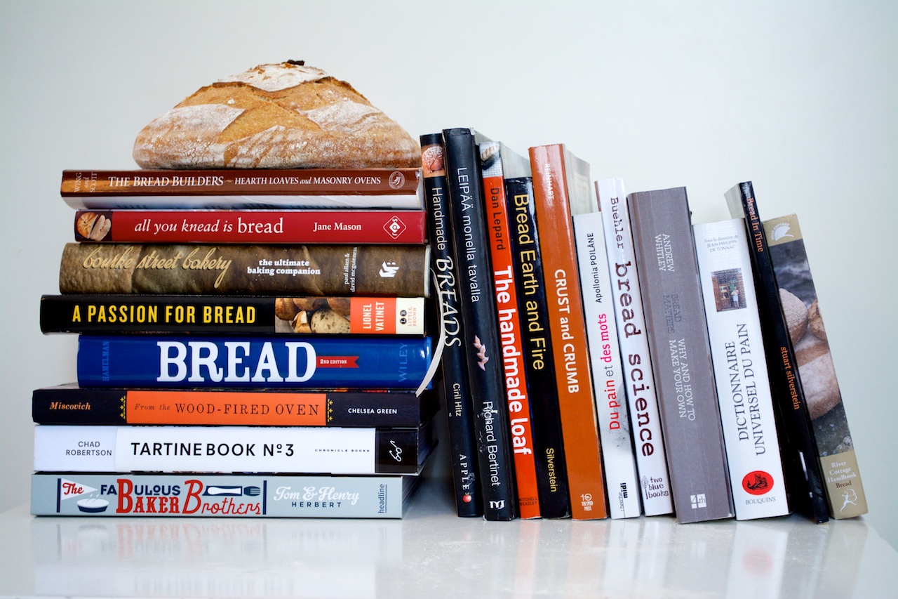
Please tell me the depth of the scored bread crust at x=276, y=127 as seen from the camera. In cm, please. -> 55.7 cm.
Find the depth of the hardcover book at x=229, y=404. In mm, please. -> 532 mm.
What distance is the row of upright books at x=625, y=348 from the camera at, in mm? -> 541 mm.
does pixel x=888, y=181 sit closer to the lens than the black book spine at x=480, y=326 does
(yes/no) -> No.
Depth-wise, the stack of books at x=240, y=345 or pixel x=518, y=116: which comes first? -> The stack of books at x=240, y=345.
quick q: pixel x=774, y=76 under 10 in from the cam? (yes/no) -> No.
